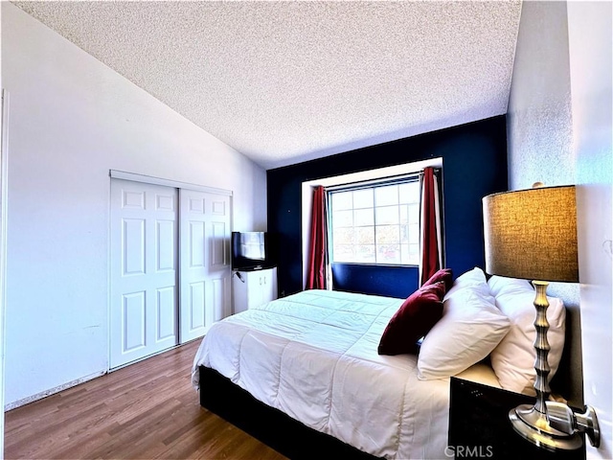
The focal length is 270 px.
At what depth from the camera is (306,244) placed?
4254 mm

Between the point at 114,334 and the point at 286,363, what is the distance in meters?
2.13

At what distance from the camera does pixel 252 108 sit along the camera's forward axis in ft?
9.70

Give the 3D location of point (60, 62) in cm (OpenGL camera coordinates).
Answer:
(-216, 147, -235)

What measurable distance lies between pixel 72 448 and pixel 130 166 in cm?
234

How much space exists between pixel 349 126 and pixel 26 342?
3526 mm

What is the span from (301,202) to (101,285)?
8.73 ft

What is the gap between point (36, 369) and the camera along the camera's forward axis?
2164mm

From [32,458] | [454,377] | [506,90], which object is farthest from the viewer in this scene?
[506,90]

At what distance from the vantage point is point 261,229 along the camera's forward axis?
443cm

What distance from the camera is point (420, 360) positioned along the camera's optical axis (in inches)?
48.9

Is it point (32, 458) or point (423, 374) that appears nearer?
point (423, 374)

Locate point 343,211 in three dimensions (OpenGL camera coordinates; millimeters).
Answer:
(604, 306, -4387)

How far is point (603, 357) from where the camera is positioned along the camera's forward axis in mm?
464

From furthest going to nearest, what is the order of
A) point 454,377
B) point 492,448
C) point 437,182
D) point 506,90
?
point 437,182 > point 506,90 > point 454,377 > point 492,448

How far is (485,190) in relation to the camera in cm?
280

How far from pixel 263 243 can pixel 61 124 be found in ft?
8.39

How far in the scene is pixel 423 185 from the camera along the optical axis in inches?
134

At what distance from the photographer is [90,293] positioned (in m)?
2.48

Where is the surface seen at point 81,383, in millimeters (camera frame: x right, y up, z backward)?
(-2001, -1369, -2385)

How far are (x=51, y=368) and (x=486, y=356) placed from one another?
317 cm

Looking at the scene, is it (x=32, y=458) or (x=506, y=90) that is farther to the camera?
(x=506, y=90)

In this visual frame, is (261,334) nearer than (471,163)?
Yes
